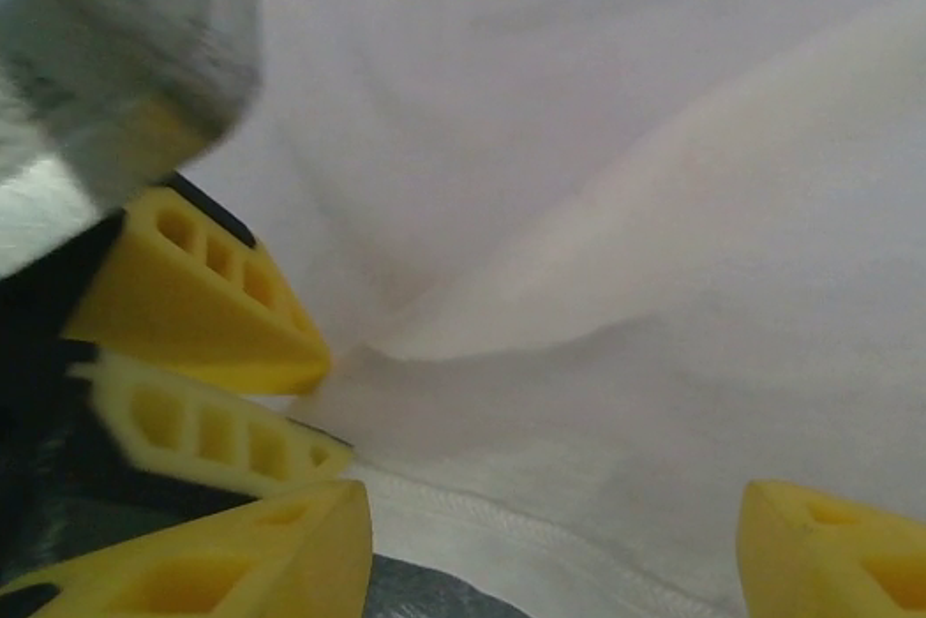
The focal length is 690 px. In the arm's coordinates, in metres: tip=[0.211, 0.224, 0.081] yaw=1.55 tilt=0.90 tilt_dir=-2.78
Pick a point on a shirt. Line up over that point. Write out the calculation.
Shirt: at (775, 189)
Spot straight below the gripper: (683, 513)
Error right in the image ≈ 0.026 m
Error up in the image ≈ 0.073 m
Image right, in the arm's axes = (cos(yaw), sin(yaw)) = (cos(1.55), sin(1.55)) = (0.021, 1.000)
Image up, in the arm's axes = (-sin(yaw), cos(yaw)) = (-1.000, 0.021)
Move = error right × image right + error up × image up = 0.026 × (0.021, 1.000) + 0.073 × (-1.000, 0.021) = (-0.072, 0.028) m
New position = tip + move = (0.211, 0.224) + (-0.072, 0.028) = (0.139, 0.252) m
Length of the move = √((-0.072)² + 0.028²) = 0.077 m
Lined up before moving (within 0.02 m)? 0.077 ≥ 0.02, so no
